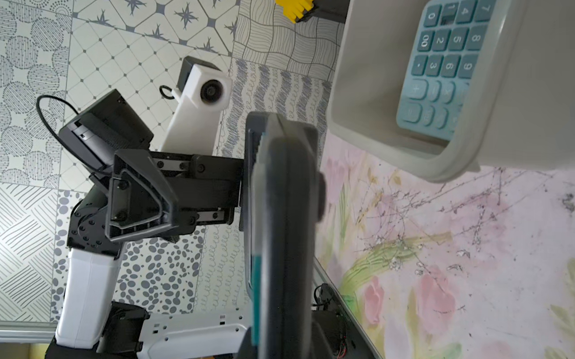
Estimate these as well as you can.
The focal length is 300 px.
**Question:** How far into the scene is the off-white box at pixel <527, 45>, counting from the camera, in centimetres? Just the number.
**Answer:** 16.0

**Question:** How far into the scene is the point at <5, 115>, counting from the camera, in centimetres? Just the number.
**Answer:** 61.3

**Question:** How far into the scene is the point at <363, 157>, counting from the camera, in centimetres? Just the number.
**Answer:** 56.3

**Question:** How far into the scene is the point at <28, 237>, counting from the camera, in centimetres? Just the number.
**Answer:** 68.2

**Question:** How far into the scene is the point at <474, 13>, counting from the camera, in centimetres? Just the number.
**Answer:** 25.4

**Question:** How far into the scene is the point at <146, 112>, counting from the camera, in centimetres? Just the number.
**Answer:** 68.1

